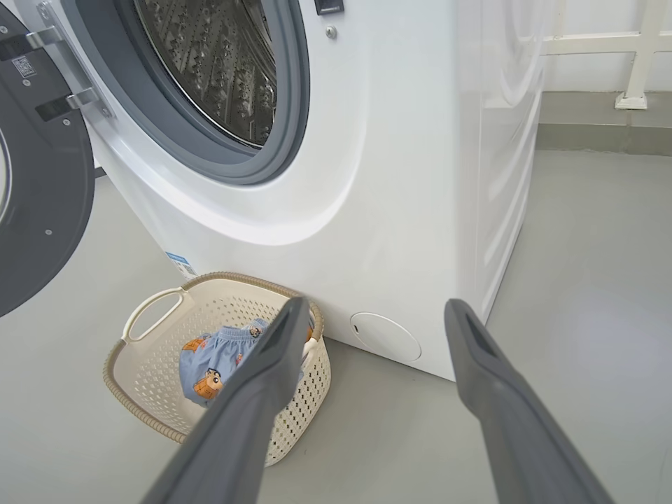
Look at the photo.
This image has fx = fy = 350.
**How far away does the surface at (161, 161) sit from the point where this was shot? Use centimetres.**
approximately 50.9 centimetres

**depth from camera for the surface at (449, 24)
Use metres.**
approximately 0.194 metres

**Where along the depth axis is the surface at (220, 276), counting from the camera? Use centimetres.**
approximately 58.2 centimetres

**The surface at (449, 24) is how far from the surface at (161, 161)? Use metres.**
approximately 0.442 metres

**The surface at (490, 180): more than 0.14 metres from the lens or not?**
yes

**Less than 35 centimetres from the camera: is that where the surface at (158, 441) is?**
no

